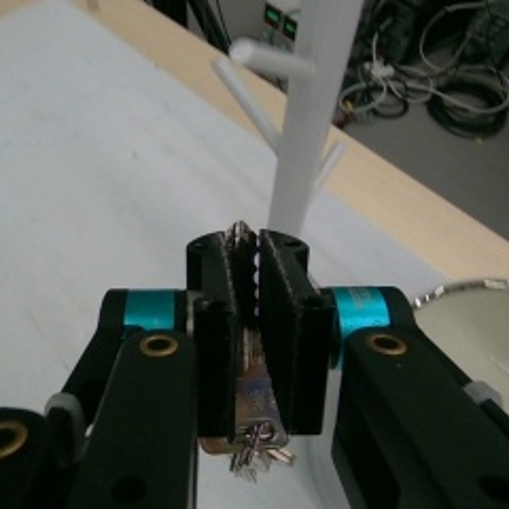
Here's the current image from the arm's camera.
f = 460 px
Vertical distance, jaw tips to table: 196 millimetres.
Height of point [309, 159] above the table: 143 millimetres.
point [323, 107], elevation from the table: 174 millimetres.
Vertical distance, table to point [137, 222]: 0 millimetres.
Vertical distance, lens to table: 296 millimetres.
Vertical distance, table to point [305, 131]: 160 millimetres.
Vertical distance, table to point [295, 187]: 123 millimetres.
